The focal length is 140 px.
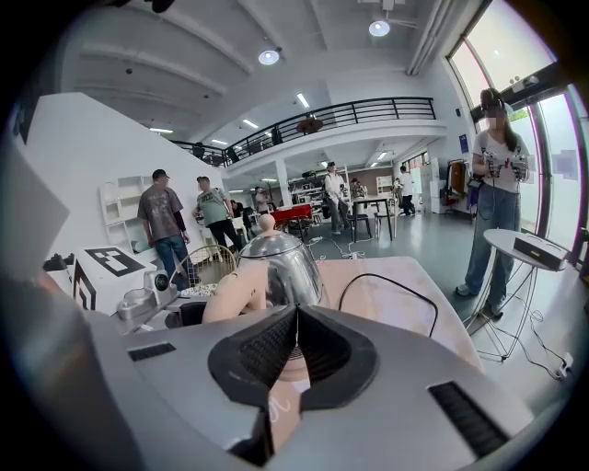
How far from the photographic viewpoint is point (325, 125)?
3741 mm

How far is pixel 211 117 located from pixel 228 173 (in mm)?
2685

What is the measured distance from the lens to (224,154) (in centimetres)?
512.6

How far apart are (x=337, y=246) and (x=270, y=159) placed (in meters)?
3.718

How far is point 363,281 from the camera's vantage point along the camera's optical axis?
37.7cm

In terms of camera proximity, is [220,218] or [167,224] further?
[220,218]

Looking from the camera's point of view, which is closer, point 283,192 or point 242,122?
point 283,192

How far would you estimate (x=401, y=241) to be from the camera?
2.147 meters

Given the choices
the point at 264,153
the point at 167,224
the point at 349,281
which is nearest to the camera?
the point at 349,281

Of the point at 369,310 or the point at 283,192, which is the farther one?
the point at 283,192

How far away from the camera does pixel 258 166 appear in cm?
462.4

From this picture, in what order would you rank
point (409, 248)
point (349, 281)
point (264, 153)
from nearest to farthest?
point (349, 281) < point (409, 248) < point (264, 153)

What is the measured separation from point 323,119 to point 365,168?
340.0cm

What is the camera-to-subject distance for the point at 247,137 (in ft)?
14.793

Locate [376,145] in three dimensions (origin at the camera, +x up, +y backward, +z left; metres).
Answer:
(3.155, -3.955, -2.771)

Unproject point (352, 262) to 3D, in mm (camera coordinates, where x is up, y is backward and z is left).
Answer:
(-100, -504, -208)

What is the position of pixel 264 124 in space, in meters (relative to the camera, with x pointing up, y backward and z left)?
(5.952, -6.146, 1.731)

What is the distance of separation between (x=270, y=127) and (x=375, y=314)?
567.0 centimetres

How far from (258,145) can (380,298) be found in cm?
598.1

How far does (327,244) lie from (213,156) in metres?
5.631

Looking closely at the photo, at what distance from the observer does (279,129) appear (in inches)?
166.40

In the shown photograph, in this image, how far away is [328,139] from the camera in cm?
351.2

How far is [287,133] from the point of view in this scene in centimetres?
434.5
